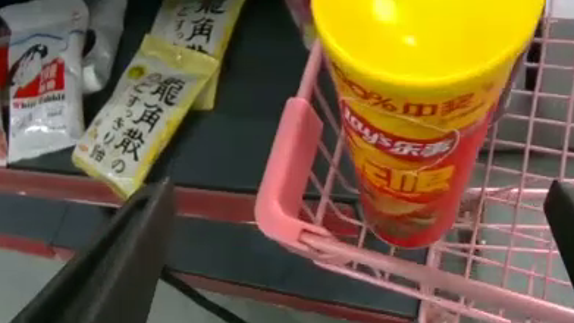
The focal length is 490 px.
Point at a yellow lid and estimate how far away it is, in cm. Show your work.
Location: (426, 11)
Edges: (314, 16), (539, 16)
Size in pixels = 539 − 314 = 225 px
True size ≈ 6.3 cm
Distance = focal length × true size ÷ size in pixels = 490 × 6.3 ÷ 225 = 13.7 cm
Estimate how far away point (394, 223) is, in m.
0.277
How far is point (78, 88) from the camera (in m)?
0.609
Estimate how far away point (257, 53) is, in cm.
55.9
